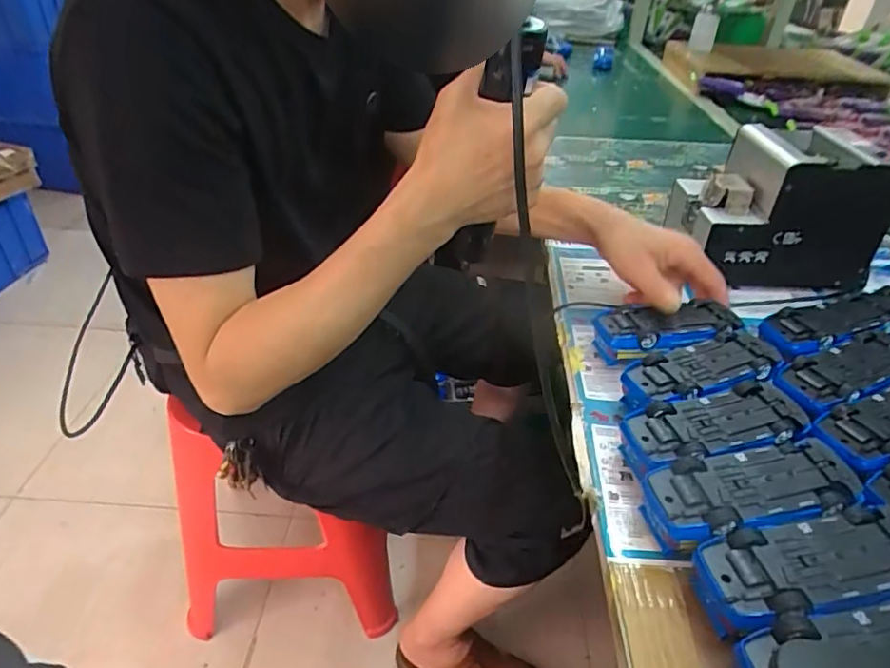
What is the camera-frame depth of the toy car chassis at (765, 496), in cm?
37.5
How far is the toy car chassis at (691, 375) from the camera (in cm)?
47.5
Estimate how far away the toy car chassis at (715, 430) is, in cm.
42.2
